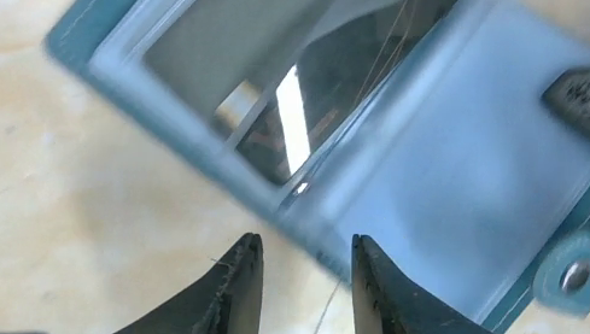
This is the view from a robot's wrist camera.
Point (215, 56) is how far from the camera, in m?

roughly 0.150m

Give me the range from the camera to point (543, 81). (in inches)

roughly 6.2in

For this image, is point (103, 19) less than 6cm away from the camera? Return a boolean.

false

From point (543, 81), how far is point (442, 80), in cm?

roughly 3.0cm

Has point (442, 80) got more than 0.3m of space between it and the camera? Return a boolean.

false

